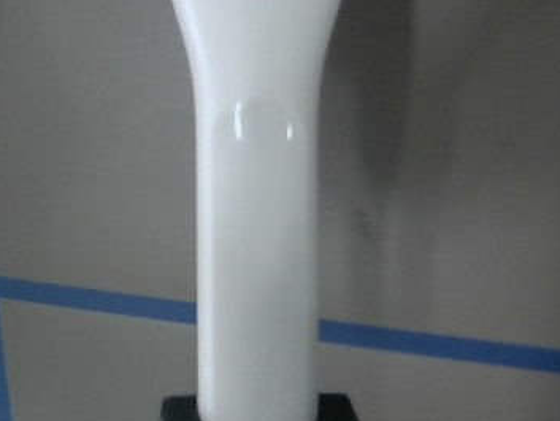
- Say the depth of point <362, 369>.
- 26.8 cm
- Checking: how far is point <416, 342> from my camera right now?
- 25.9 cm
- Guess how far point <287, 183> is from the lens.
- 13.8 cm
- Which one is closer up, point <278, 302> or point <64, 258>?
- point <278, 302>
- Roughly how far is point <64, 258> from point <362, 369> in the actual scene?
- 11.4 cm
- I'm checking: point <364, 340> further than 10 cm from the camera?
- yes
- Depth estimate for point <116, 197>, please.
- 24.7 cm
